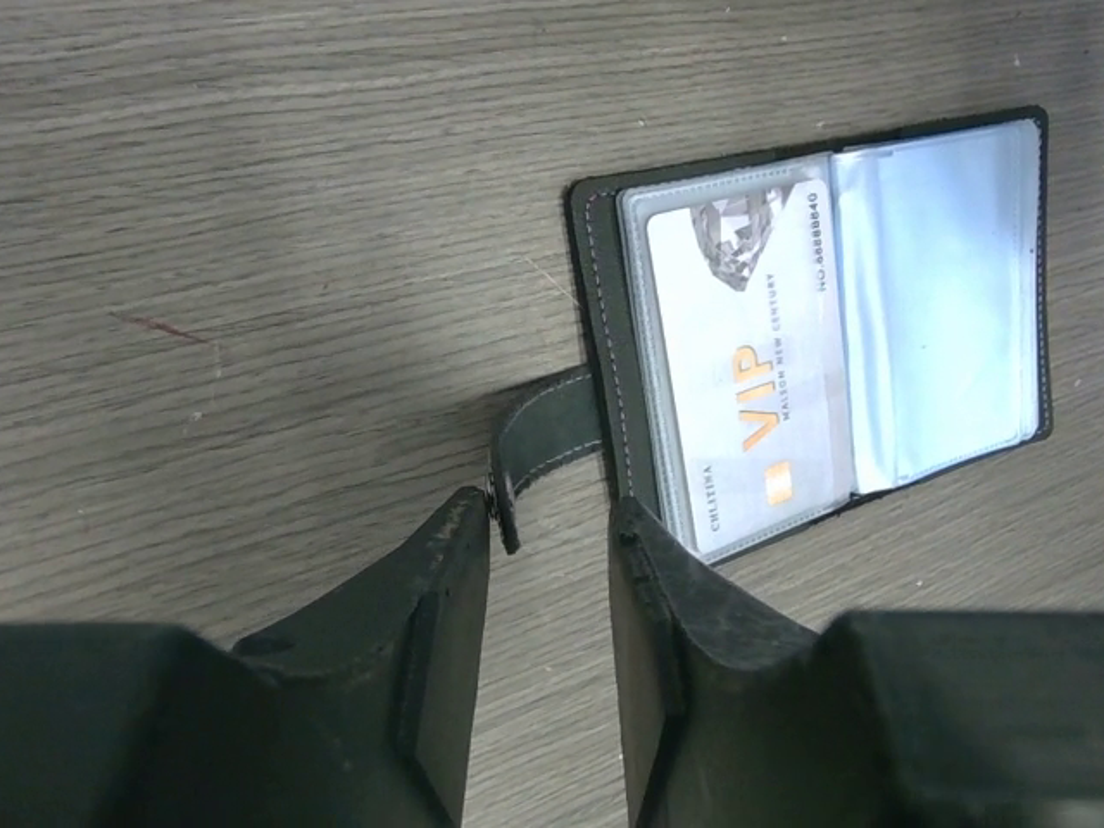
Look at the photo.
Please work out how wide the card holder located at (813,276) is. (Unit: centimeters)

Somewhere near 10 centimeters.

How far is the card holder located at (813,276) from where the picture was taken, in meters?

Approximately 0.19 meters.

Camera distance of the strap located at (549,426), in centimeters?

17 centimeters.

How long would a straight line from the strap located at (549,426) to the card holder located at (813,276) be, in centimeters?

That's roughly 8 centimeters.

